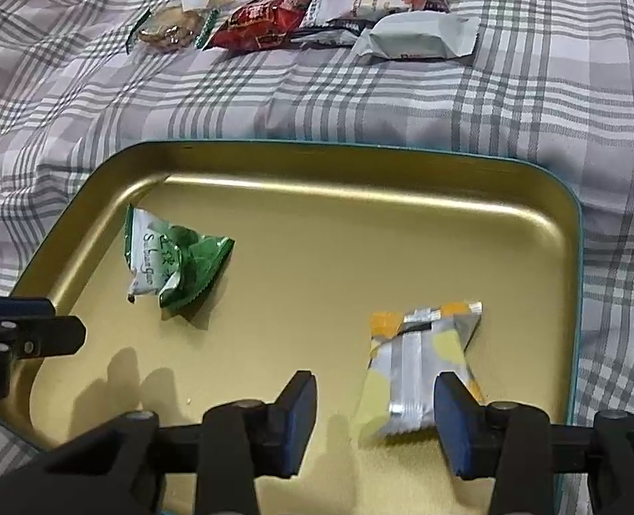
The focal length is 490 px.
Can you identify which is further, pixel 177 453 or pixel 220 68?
pixel 220 68

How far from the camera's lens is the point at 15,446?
0.232 meters

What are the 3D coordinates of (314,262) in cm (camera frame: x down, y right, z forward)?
(0.3, -0.1, 27.7)

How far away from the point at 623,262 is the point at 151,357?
0.884ft

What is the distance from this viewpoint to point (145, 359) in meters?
0.276

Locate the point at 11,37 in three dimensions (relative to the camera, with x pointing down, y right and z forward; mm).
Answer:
(-247, -357, 453)

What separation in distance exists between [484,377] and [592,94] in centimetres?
16.6

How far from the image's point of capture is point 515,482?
2.51 inches

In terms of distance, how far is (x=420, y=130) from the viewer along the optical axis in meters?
0.266

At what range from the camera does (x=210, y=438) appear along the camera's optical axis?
0.084 m

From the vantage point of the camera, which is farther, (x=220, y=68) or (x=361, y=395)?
(x=220, y=68)

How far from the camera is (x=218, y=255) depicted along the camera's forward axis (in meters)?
0.292

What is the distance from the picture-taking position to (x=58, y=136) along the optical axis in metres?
0.378

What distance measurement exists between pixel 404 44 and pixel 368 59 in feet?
0.100

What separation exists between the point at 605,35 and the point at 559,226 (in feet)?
0.468

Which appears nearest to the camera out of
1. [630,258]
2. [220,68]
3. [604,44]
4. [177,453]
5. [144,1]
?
[177,453]

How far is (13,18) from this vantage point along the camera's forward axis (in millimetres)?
447

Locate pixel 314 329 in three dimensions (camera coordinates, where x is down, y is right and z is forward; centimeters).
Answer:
(3.7, -0.1, 25.4)

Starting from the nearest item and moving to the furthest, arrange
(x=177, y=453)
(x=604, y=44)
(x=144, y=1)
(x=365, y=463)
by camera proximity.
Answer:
1. (x=177, y=453)
2. (x=365, y=463)
3. (x=604, y=44)
4. (x=144, y=1)

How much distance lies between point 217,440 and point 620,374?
8.71 inches

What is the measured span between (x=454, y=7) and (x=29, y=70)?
44.8 cm

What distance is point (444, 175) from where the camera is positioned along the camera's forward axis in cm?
26.6

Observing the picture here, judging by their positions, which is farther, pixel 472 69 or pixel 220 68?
pixel 220 68
